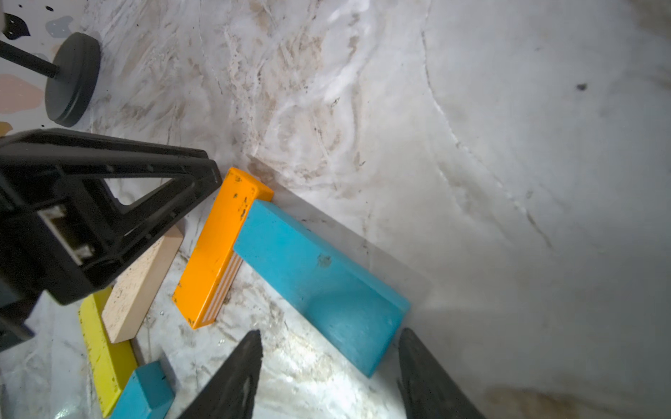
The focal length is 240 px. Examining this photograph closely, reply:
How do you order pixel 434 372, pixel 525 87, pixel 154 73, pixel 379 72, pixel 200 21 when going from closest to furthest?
pixel 434 372, pixel 525 87, pixel 379 72, pixel 200 21, pixel 154 73

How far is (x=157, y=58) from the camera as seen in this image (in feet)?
0.738

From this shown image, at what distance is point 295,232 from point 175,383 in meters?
0.137

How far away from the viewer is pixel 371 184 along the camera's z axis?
0.116m

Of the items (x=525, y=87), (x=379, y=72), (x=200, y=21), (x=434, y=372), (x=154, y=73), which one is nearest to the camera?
(x=434, y=372)

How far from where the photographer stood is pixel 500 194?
0.304 ft

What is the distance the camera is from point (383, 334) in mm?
91

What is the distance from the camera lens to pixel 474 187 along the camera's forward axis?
97 mm

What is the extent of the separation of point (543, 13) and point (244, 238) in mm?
158

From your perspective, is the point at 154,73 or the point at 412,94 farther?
the point at 154,73

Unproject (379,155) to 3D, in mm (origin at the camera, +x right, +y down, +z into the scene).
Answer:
(21, -24, 116)

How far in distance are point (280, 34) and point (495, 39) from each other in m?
0.123

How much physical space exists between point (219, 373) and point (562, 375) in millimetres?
108

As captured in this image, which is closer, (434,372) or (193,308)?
(434,372)

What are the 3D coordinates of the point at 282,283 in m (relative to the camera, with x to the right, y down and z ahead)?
(-0.025, 0.033, 0.113)

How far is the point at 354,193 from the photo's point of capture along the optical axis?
11.9cm

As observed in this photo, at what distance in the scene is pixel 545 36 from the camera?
0.303 ft

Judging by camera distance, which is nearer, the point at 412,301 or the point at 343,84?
the point at 412,301

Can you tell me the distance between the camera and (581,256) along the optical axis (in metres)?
0.081

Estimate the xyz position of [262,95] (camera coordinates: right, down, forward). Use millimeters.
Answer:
(-48, -70, 156)

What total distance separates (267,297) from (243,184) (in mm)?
60

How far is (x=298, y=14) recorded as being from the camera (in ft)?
0.493

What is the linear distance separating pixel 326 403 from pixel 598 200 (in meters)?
0.129
